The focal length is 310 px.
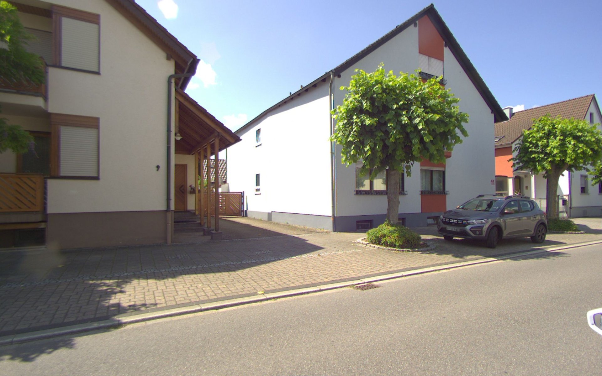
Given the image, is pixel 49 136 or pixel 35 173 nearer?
pixel 35 173

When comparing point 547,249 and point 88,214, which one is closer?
point 88,214

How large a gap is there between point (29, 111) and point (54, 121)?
1327 mm

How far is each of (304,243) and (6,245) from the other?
744 cm

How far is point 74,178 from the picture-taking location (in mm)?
8214

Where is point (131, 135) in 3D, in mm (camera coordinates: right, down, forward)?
(-4933, -1503, 8882)

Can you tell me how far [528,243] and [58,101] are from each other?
14.1 meters

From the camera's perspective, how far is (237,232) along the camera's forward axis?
36.1ft

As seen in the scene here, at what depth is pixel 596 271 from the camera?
6179 mm

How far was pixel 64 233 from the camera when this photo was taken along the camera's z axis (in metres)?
8.08

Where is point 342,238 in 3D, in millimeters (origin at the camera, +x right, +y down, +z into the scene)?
(1273, 1508, 10077)

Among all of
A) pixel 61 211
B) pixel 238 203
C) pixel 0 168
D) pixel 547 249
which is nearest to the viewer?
pixel 0 168

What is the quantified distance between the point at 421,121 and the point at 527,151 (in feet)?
32.2

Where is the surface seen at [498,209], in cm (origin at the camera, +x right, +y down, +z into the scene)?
(622, 60, 983)

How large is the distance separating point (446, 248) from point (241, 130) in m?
16.8

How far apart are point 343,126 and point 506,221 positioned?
19.8 ft

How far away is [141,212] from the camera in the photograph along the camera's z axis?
9006mm

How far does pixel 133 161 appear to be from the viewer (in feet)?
29.2

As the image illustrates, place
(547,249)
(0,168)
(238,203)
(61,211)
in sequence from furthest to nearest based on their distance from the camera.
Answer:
(238,203), (547,249), (61,211), (0,168)

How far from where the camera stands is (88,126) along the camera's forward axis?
332 inches

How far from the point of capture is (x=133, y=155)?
29.2 ft

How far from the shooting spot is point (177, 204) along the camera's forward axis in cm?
1411
